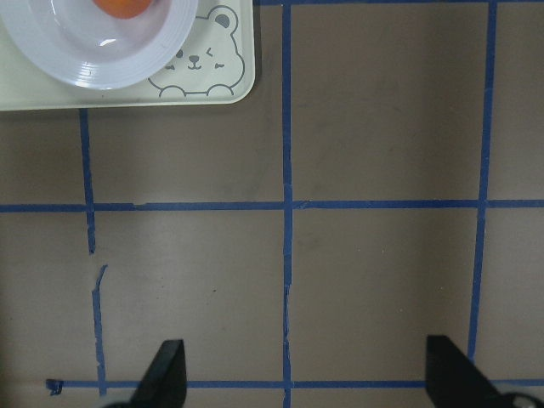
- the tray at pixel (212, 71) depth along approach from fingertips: 316 mm.
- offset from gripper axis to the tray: Left: 84 mm, up: 184 mm.
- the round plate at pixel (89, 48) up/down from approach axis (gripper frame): Up: 210 mm.
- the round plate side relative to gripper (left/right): Left.
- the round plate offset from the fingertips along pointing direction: 316 mm.
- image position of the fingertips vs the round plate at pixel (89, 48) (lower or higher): Lower.
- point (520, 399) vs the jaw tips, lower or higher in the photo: Lower.
